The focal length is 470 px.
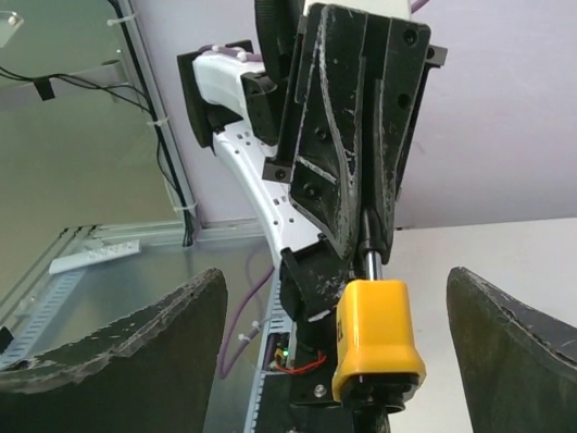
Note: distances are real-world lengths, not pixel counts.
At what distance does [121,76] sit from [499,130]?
60.1 cm

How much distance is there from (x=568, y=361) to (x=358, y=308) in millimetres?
86

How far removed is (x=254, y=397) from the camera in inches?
21.46

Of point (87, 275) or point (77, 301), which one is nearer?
point (77, 301)

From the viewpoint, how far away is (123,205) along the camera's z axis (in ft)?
3.54

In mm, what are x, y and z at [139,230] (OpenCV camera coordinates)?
(-279, 26, 919)

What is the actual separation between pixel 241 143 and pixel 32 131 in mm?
766

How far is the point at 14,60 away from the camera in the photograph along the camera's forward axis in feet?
2.42

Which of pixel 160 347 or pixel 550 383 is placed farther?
pixel 160 347

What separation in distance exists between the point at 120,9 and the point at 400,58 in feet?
1.93

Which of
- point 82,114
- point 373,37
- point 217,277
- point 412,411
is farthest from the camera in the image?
point 82,114

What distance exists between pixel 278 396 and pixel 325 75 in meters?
0.42

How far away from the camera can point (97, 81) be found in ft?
2.38

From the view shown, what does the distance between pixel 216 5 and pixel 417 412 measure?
0.60 metres

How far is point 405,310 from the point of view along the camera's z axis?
0.503ft

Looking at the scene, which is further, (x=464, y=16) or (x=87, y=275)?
(x=87, y=275)

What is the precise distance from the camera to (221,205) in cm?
86.5

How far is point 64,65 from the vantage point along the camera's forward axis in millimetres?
746

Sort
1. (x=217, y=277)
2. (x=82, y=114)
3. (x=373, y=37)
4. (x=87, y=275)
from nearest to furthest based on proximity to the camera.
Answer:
(x=217, y=277), (x=373, y=37), (x=87, y=275), (x=82, y=114)

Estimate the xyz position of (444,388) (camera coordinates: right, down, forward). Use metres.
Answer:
(0.177, 0.194, 0.509)

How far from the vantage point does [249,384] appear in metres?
0.56

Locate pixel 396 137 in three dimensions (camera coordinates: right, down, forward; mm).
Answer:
(49, -35, 208)

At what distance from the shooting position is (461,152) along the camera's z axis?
770 mm
